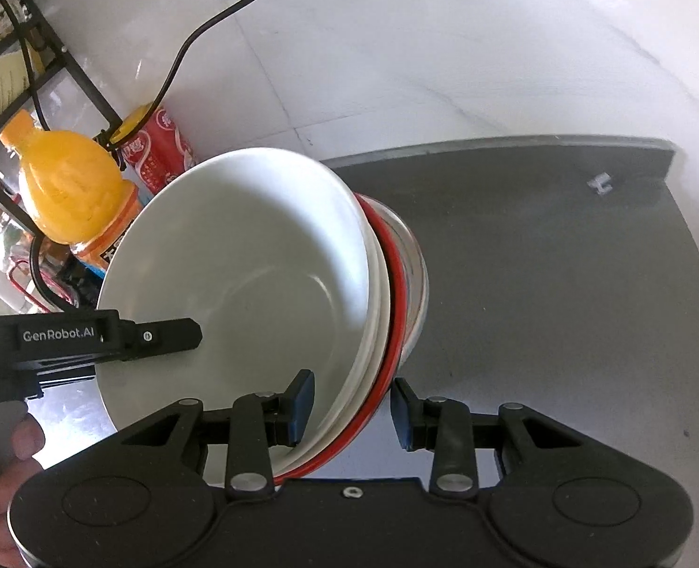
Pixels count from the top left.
quick q: the point at 106,208 under 20 in from the cam?
yes
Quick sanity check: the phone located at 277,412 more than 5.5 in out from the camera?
I can't find the phone in this picture.
Is the point at 76,300 farther from the camera than the point at 490,17?
yes
Point to the red can, then give the depth in inches.
159,151, 11.9 in
I'd like the distance from the camera to the dark grey table located at 554,292. Use a full sentence.
The camera sees the dark grey table located at 554,292 at a depth of 10.6 in.
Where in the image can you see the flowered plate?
I can't see the flowered plate here.
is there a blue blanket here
no
